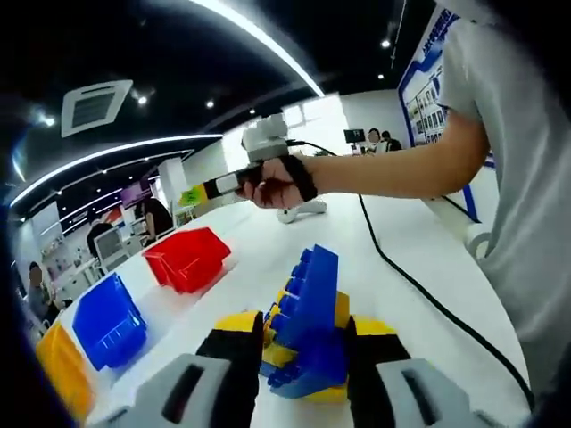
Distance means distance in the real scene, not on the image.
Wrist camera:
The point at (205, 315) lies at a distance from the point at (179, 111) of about 4.10 m.
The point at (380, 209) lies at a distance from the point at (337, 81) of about 4.73 m.
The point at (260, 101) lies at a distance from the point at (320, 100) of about 1.57 m.
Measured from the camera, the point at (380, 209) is 0.42 m away.
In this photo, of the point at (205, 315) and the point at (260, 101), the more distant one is the point at (260, 101).
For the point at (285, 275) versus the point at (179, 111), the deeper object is the point at (179, 111).
